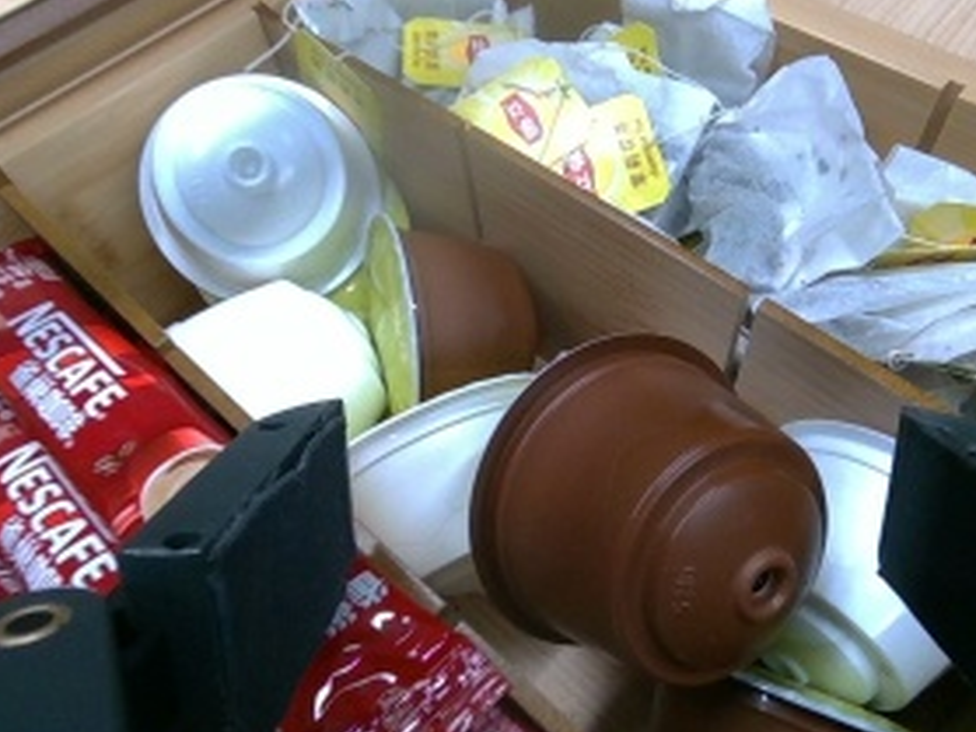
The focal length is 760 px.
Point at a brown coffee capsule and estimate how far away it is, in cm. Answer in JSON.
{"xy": [648, 509], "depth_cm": 9.4}
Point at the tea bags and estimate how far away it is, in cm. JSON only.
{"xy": [925, 302], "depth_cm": 12.5}
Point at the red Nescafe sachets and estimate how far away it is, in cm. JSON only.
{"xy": [36, 425], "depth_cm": 12.4}
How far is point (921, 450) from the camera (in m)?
0.084
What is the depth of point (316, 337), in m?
0.151
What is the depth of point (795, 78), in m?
0.157
